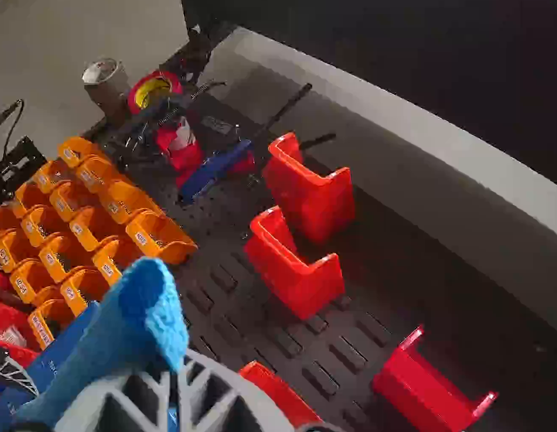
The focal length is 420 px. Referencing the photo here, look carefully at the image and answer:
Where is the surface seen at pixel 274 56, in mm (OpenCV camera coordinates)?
(-2, -413, 1096)

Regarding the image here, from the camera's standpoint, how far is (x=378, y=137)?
0.904m

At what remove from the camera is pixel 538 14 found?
0.467 meters

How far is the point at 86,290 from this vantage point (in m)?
0.665

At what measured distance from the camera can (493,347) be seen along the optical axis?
1.840ft

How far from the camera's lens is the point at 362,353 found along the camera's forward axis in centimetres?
58.5

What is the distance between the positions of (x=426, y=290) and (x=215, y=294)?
0.311 m

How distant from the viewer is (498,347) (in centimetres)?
55.9

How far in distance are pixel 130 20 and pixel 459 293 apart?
1.338 metres

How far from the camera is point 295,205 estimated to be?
0.579 meters

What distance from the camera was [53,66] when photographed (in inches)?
53.65

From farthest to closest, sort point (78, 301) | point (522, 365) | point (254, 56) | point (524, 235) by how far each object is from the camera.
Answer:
point (254, 56)
point (524, 235)
point (78, 301)
point (522, 365)

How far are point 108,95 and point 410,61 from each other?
0.559 metres

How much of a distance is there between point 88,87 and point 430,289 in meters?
0.713

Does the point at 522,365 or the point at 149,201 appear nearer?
the point at 522,365

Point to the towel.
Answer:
(146,301)

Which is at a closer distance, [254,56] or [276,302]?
[276,302]

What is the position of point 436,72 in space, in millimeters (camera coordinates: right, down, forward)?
(244, -219, 669)
